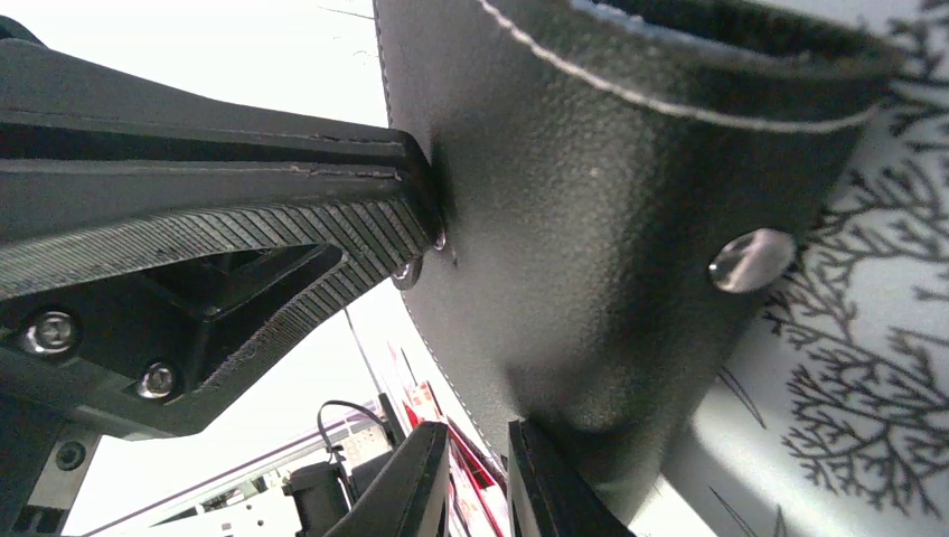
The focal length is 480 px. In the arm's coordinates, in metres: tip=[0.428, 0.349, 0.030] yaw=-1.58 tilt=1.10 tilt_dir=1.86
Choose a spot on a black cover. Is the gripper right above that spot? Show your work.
Black cover: at (630, 139)
Spot straight below the gripper: (505, 434)
Error right in the picture ≈ 0.019 m
Error up in the picture ≈ 0.071 m
Picture right, in the arm's axes = (cos(yaw), sin(yaw)) = (cos(-1.58), sin(-1.58)) = (-0.009, -1.000)
Picture up, in the arm's axes = (-sin(yaw), cos(yaw)) = (1.000, -0.009)
Move = error right × picture right + error up × picture up = 0.019 × (-0.009, -1.000) + 0.071 × (1.000, -0.009) = (0.071, -0.020) m
Target = tip + move = (0.428, 0.349) + (0.071, -0.020) = (0.499, 0.329) m
Length of the move = √(0.071² + (-0.020)²) = 0.074 m
Lined up (within 0.02 m)? 0.074 ≥ 0.02, so no
